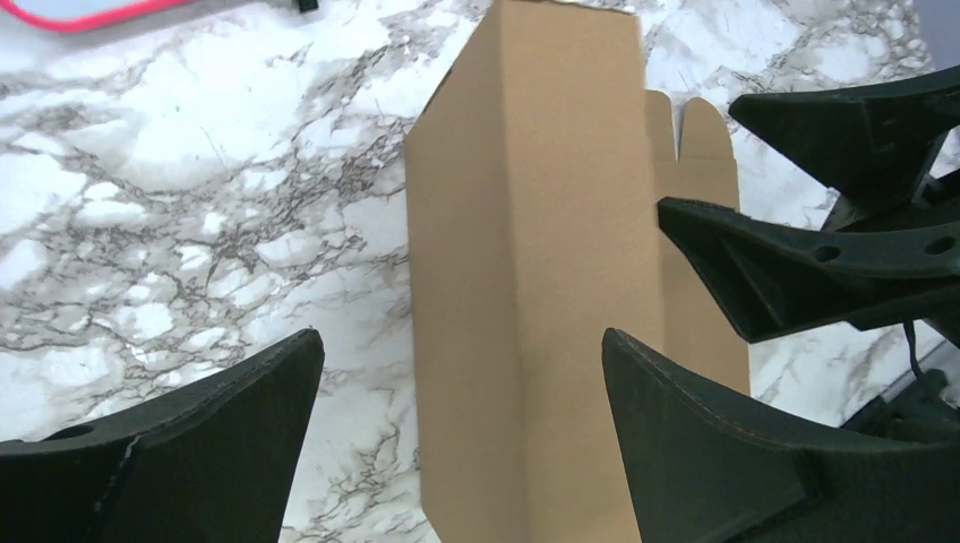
Taken left-right from the claw, the box at (534, 191) is located 2.6 centimetres to the right.
Measured from the camera, the box at (534, 191) is 17.8 centimetres away.
